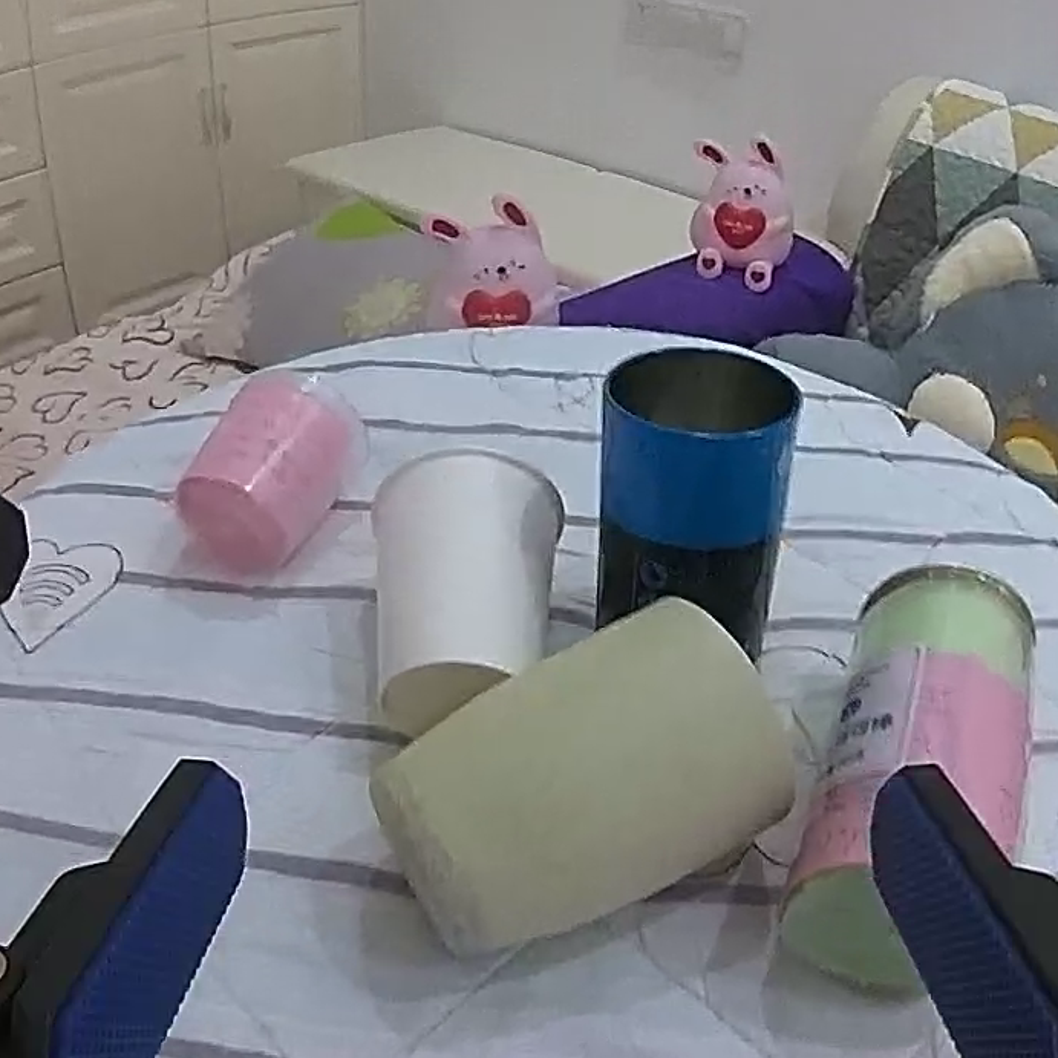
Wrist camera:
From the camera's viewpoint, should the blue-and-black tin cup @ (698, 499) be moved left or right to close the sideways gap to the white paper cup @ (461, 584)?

left

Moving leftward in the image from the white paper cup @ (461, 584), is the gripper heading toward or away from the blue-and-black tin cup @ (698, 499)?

away from

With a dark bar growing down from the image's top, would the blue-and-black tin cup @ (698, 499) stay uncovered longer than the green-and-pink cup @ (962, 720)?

no

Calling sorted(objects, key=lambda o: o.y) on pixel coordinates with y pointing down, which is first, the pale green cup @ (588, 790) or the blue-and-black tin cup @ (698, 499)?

the blue-and-black tin cup

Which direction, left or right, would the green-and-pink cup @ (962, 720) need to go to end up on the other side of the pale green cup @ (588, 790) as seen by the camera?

left

